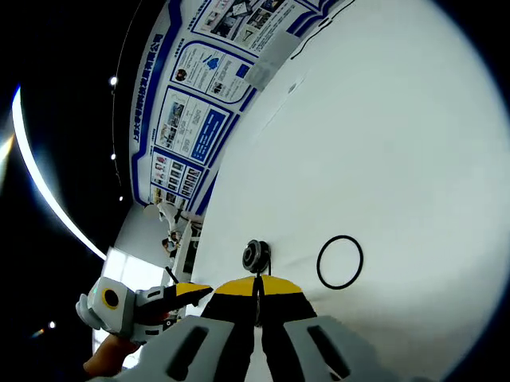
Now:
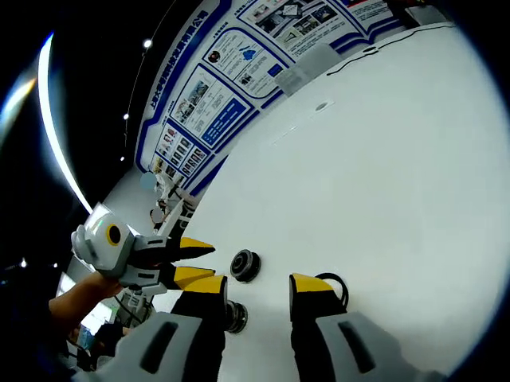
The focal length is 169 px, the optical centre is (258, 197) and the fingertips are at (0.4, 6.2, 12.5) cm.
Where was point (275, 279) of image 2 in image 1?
[287, 259]
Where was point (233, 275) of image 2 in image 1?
[246, 269]
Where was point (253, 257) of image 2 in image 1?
[261, 245]
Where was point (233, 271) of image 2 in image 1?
[246, 264]
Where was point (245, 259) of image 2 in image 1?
[253, 250]
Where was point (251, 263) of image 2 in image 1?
[260, 252]
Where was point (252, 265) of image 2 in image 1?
[261, 254]
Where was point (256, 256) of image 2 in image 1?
[264, 244]
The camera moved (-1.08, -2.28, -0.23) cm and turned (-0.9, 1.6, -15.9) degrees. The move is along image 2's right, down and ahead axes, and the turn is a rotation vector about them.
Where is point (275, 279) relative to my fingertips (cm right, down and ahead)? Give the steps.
Same point in image 1: (287, 259)
Lens distortion: too large to triangulate
Estimated depth ~ 17.2 cm
Right of the camera ~ 1.9 cm
Down from the camera ~ 9.3 cm
Offset = (right, down, depth) - fingertips = (1.9, 9.3, 17.2) - (0.4, 6.2, 12.5) = (1.5, 3.1, 4.7) cm
Between the fingers? no
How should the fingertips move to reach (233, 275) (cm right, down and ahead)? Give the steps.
Same point in image 1: (246, 269)
Lens distortion: too large to triangulate
Estimated depth ~ 20.2 cm
Right of the camera ~ -3.3 cm
Down from the camera ~ 10.3 cm
Offset = (right, down, depth) - fingertips = (-3.3, 10.3, 20.2) - (0.4, 6.2, 12.5) = (-3.7, 4.1, 7.7) cm
Between the fingers? no
